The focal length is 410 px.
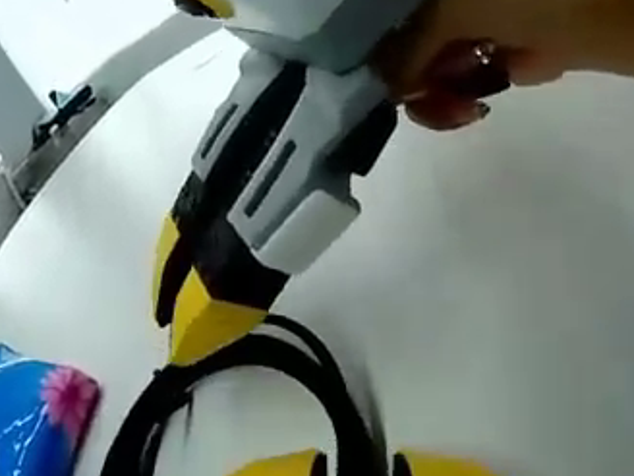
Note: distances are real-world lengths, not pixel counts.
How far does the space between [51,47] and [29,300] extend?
2233 millimetres

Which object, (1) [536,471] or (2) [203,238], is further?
(2) [203,238]

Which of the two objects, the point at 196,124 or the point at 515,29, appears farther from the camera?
the point at 196,124

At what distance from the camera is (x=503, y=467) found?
0.330ft

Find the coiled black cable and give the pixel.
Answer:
(232,440)

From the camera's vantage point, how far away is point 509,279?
14.6 cm

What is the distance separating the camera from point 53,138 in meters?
1.79

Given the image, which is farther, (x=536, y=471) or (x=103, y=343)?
(x=103, y=343)

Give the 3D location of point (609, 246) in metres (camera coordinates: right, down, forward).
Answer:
(0.114, 0.002, 0.132)

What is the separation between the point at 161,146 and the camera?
0.51 meters

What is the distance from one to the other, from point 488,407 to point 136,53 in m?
2.33

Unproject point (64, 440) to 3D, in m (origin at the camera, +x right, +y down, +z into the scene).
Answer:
(-0.150, 0.111, 0.183)

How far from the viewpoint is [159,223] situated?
1.101ft

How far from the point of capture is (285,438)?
0.14 meters

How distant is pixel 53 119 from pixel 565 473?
2.30 meters

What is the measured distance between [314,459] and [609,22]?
0.567 ft

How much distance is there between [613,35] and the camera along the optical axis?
4.18 inches

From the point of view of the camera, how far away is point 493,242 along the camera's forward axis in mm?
163
